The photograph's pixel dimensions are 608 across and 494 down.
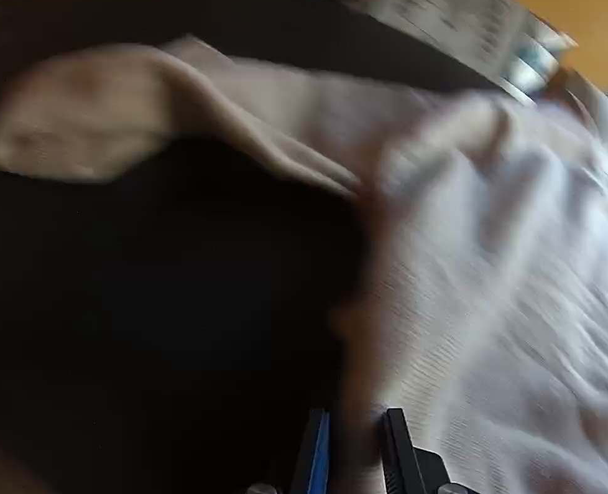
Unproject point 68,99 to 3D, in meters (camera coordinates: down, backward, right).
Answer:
(-0.087, -0.173, -0.132)

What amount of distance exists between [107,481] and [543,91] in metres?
1.074

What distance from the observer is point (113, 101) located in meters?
0.179

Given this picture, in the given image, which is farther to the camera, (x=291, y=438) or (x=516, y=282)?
(x=516, y=282)

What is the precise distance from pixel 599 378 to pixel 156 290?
0.942ft

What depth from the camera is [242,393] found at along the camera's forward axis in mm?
161

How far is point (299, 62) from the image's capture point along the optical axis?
0.338 m

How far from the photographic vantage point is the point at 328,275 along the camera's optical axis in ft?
0.677

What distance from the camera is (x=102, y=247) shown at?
0.184 meters

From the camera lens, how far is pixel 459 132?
10.66 inches

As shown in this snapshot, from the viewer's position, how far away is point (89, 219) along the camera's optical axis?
0.191 metres

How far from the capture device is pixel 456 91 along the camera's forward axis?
40.2 cm

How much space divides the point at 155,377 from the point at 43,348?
61mm

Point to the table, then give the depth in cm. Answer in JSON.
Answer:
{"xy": [112, 287], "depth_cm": 17.4}

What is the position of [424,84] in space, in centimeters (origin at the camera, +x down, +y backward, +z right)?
(-18.3, -38.3, 12.4)

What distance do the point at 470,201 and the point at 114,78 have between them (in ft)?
0.759

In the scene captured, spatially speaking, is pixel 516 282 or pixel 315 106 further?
pixel 315 106

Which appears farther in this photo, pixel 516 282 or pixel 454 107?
pixel 454 107
